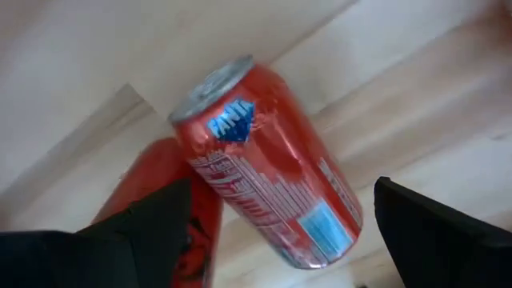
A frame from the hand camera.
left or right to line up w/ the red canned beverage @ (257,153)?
Left
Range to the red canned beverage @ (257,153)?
10.1 cm
